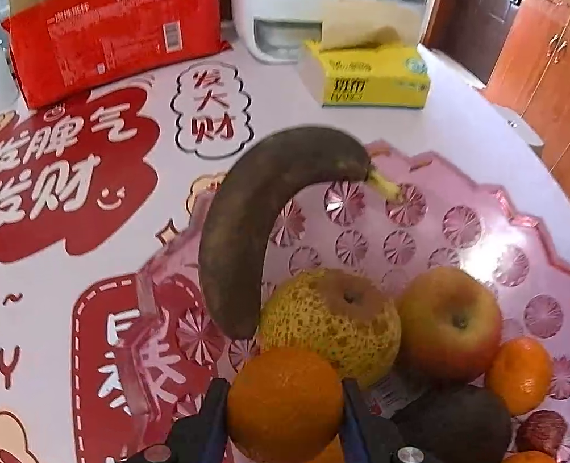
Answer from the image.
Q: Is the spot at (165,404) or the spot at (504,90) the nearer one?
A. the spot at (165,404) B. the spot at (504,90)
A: A.
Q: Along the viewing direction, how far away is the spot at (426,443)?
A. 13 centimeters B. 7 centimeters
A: A.
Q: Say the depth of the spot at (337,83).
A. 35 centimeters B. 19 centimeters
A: A.
